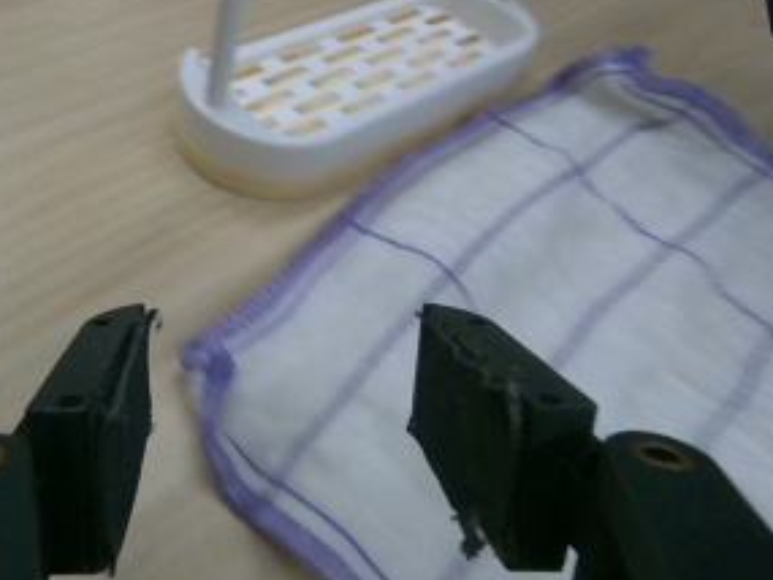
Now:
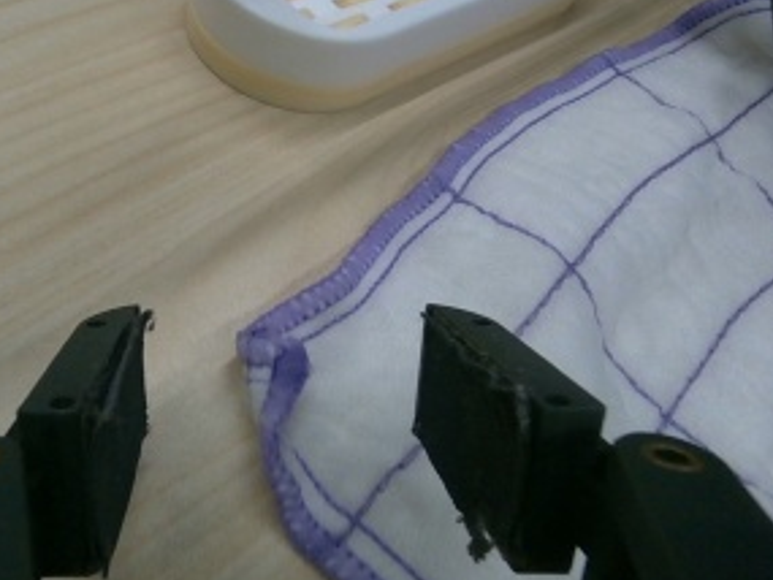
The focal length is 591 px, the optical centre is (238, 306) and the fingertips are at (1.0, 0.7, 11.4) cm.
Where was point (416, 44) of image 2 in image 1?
[361, 139]
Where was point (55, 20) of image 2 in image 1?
[67, 136]
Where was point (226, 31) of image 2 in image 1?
[202, 139]
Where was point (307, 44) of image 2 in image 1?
[267, 149]
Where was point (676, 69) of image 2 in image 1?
[552, 117]
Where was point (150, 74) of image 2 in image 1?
[144, 176]
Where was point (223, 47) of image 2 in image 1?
[201, 152]
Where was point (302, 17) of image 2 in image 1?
[263, 127]
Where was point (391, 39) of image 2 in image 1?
[342, 139]
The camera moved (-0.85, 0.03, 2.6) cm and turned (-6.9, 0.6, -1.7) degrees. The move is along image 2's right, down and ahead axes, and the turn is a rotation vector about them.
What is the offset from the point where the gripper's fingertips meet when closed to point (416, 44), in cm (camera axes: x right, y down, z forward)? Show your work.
In image 1: (361, 139)
Lens distortion: small
Without the rotation = (361, 139) rotated by (6.9, -0.6, 1.7) degrees = (366, 63)
Shift in x = 366 - 416 = -50 px
Pixels from centre = 366 - 238 = 128 px
Depth = (focal length × move right - pixels from centre × move ahead) / shift = (591 × (-0.85) - 128 × 2.6) / (-50) = (-502.35 - 332.8) / (-50) = -835.15 / (-50) = 16.7 cm
Right of the camera = (x - centre x) × depth / focal length = (416 - 238) × 16.7 / 591 = 5.0 cm
Down from the camera = (y - centre y) × depth / focal length = (44 - 306) × 16.7 / 591 = -7.4 cm
Offset = (right, down, depth) - fingertips = (5.0, -7.4, 16.7) - (1.0, 0.7, 11.4) = (4.0, -8.1, 5.3) cm
Between the fingers? no
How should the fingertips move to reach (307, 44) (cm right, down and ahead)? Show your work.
In image 1: (267, 149)
Lens distortion: small
Without the rotation = (267, 149) rotated by (6.9, -0.6, 1.7) degrees = (268, 71)
Shift in x = 268 - 307 = -39 px
Pixels from centre = 268 - 238 = 30 px
Depth = (focal length × move right - pixels from centre × move ahead) / shift = (591 × (-0.85) - 30 × 2.6) / (-39) = (-502.35 - 78) / (-39) = -580.35 / (-39) = 14.9 cm
Right of the camera = (x - centre x) × depth / focal length = (307 - 238) × 14.9 / 591 = 1.7 cm
Down from the camera = (y - centre y) × depth / focal length = (44 - 306) × 14.9 / 591 = -6.6 cm
Offset = (right, down, depth) - fingertips = (1.7, -6.6, 14.9) - (1.0, 0.7, 11.4) = (0.7, -7.3, 3.5) cm
Between the fingers? no
